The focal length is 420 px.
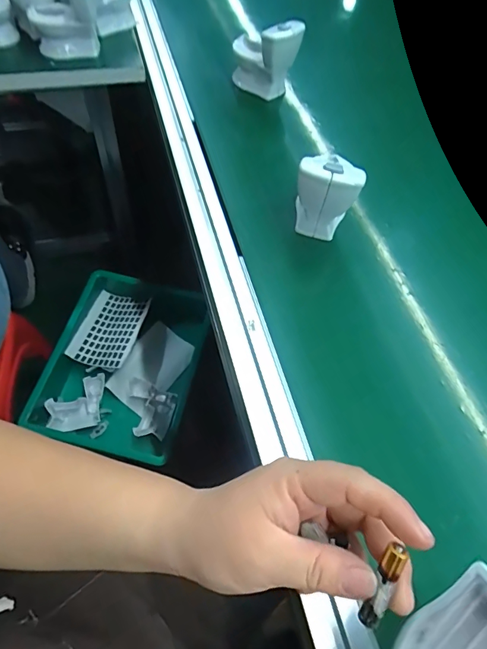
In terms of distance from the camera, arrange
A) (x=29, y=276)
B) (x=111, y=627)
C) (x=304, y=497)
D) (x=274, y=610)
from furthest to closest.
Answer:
(x=29, y=276) → (x=274, y=610) → (x=111, y=627) → (x=304, y=497)

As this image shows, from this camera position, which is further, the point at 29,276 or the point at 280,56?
the point at 29,276

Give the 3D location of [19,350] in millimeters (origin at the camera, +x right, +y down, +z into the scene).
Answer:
(-429, 51, 799)

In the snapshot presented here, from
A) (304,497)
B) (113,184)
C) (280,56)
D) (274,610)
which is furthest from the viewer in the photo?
(113,184)

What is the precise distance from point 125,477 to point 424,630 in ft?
0.644

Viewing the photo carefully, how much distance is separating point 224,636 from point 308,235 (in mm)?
455

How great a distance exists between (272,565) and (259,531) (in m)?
0.016

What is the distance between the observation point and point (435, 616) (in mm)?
233

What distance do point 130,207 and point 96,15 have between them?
627mm

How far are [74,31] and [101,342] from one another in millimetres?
509

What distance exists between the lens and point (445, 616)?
0.752 feet

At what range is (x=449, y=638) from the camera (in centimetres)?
22.2

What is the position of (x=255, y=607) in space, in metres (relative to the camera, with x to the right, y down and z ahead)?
(0.013, 0.315, 0.464)

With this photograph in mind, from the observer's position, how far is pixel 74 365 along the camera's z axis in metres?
0.801

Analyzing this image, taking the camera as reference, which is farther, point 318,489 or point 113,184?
point 113,184

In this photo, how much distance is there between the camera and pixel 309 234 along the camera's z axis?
0.495m

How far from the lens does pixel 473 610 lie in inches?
8.66

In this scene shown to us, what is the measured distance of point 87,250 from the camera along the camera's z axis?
1.312m

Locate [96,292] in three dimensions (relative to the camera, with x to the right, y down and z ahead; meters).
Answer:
(-0.311, -0.067, 0.882)

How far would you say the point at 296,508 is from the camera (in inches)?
8.73

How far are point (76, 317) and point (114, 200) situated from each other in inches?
18.41

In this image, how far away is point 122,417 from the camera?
0.813 metres
